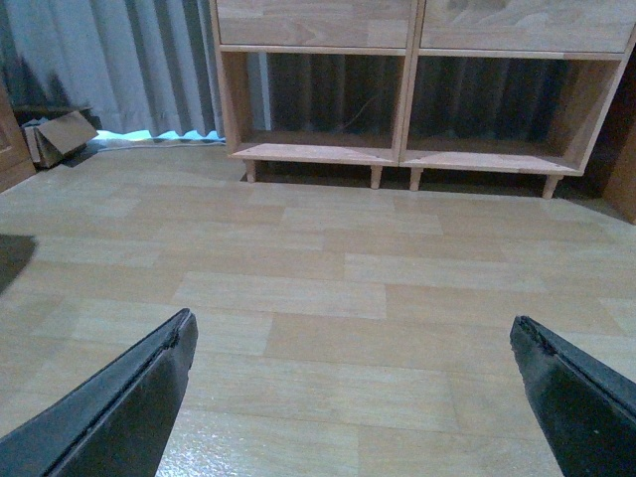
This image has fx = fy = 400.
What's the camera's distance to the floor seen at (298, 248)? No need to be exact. 106 cm
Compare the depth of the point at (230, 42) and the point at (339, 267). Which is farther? the point at (230, 42)
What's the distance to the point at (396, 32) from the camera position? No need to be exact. 112 cm
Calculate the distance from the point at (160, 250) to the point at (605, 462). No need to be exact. 108 cm
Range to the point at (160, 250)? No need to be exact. 104 cm
